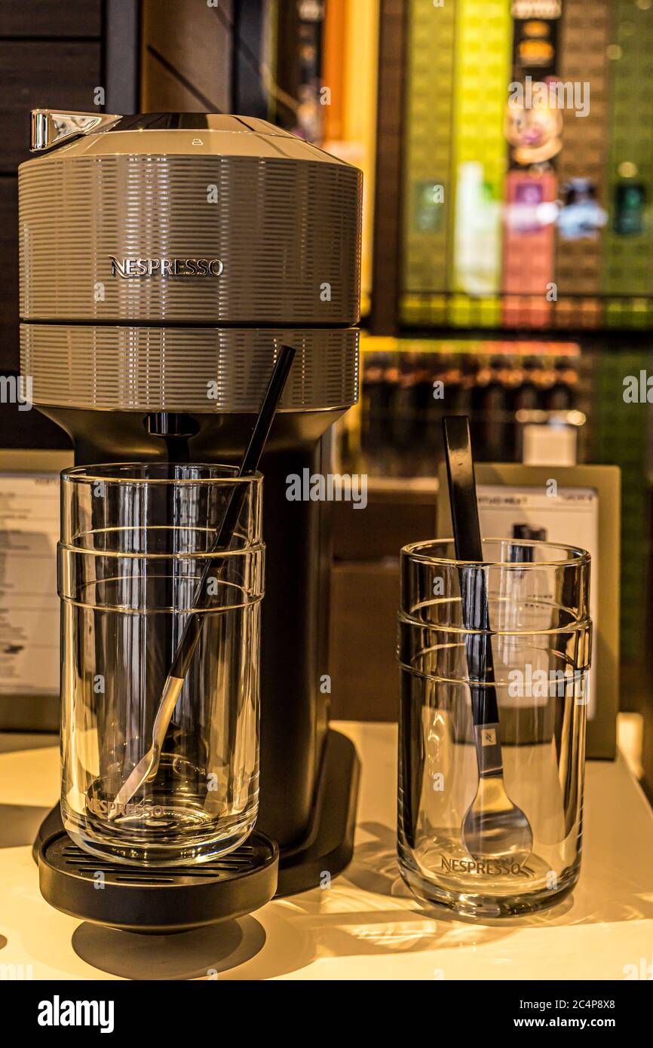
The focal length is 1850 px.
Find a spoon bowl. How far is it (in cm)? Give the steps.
Pixel: (496, 826)
Edge pixels: (479, 779), (510, 864)
Size in pixels = √((510 - 479)² + (864 - 779)²) = 90 px
Actual size ≈ 3.7 cm
Depth = focal length · actual size / size in pixels = 1850 · 3.7 / 90 = 76.1 cm
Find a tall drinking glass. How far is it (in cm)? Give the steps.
Pixel: (136, 649)
Edge pixels: (158, 464), (161, 862)
Size in pixels = √((161 - 158)² + (862 - 464)²) = 398 px
Actual size ≈ 15.5 cm
Depth = focal length · actual size / size in pixels = 1850 · 15.5 / 398 = 72.0 cm
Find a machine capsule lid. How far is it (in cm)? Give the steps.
Pixel: (166, 137)
Edge pixels: (34, 131), (348, 166)
Size in pixels = √((348 - 34)² + (166 - 131)²) = 316 px
Actual size ≈ 12.7 cm
Depth = focal length · actual size / size in pixels = 1850 · 12.7 / 316 = 74.4 cm
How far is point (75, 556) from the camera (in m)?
0.721
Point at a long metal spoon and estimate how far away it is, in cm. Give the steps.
Pixel: (198, 618)
Edge pixels: (114, 816), (290, 346)
Size in pixels = √((290 - 114)² + (816 - 346)²) = 502 px
Actual size ≈ 19.4 cm
Depth = focal length · actual size / size in pixels = 1850 · 19.4 / 502 = 71.5 cm
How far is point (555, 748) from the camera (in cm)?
76.7
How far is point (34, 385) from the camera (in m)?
0.767
